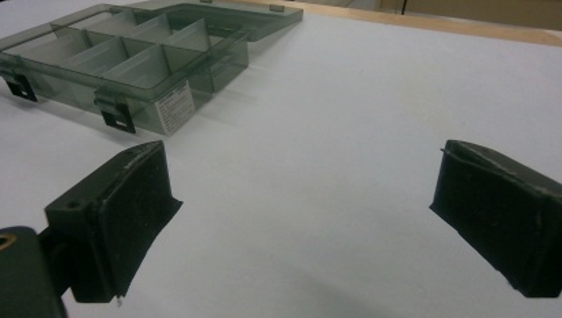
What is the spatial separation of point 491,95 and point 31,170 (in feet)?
1.181

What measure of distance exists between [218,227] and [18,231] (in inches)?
4.39

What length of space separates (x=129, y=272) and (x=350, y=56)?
296 millimetres

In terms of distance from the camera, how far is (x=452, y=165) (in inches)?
3.22

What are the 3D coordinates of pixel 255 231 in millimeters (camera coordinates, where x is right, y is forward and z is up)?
(-14, 165, -40)

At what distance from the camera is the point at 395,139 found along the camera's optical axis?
214 millimetres

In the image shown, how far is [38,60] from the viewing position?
0.255 meters

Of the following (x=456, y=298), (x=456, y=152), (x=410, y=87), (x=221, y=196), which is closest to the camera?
(x=456, y=152)

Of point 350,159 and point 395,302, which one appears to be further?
point 350,159

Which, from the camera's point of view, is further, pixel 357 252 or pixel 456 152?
pixel 357 252

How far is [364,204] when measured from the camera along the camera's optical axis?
0.571ft

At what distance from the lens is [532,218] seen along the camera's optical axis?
0.203ft

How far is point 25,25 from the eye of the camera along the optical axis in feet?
1.363

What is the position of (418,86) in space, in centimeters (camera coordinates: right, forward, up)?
(12.3, 26.3, 6.5)

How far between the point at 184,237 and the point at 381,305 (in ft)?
0.350

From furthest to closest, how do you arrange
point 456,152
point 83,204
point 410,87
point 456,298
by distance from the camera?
point 410,87 > point 456,298 > point 456,152 > point 83,204

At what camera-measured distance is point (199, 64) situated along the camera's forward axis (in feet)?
0.752

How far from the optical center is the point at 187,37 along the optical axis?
0.274m

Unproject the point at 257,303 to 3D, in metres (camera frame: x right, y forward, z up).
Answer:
(-0.011, 0.137, -0.067)

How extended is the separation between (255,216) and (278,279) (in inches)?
1.56

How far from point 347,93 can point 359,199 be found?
0.385ft

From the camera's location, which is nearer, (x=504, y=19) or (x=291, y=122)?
(x=291, y=122)

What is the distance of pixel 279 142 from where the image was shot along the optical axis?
0.717 feet
